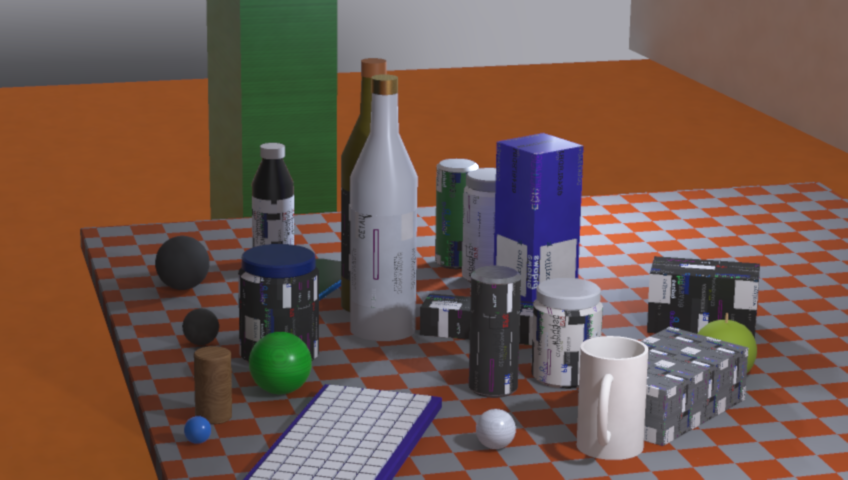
- between the ball at pixel (197,430) and the box at pixel (538,209) which is further from camera
- The box.
- Which one's nearer, the surface at (512,318) or the can at pixel (450,211)?
- The surface at (512,318).
- Distance from the can at pixel (450,211) to the ball at pixel (197,430)?
- 0.63 m.
- Please tell me the depth of the surface at (365,173) as seen from the camera.
- 2.24 m.
- What distance separates the surface at (250,314) from the camera?
- 2.18 m.
- How far is the surface at (39,178) from me, looking through this camera?
- 5.49 m.
- The surface at (534,434) is how far from the camera?
- 2.03 m.
